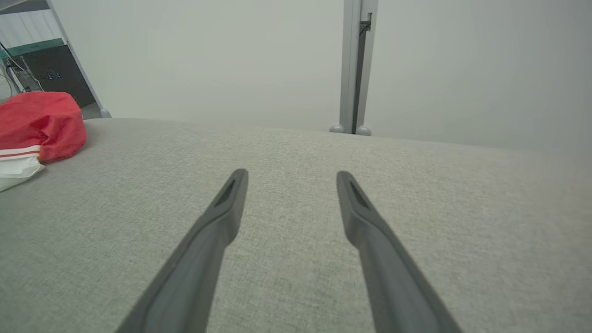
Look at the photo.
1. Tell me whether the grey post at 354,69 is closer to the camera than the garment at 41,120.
no
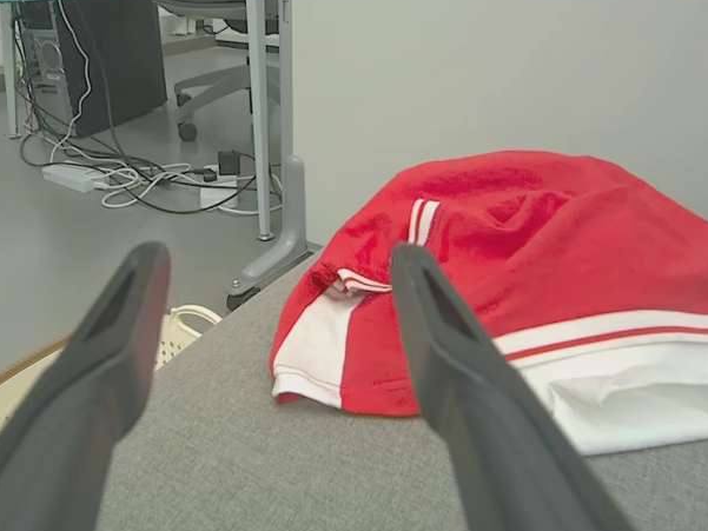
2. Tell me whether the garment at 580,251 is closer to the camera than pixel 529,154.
yes
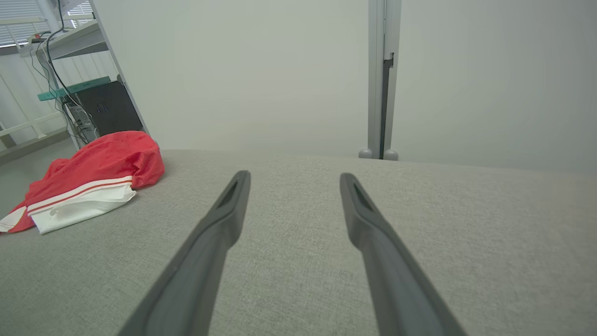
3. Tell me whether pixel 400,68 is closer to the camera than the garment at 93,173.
no
